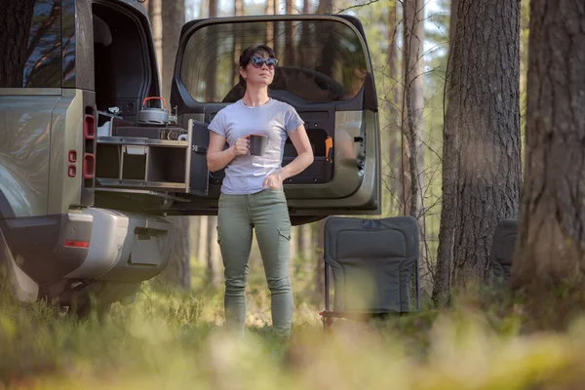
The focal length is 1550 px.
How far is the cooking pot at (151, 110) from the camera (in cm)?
1097.8
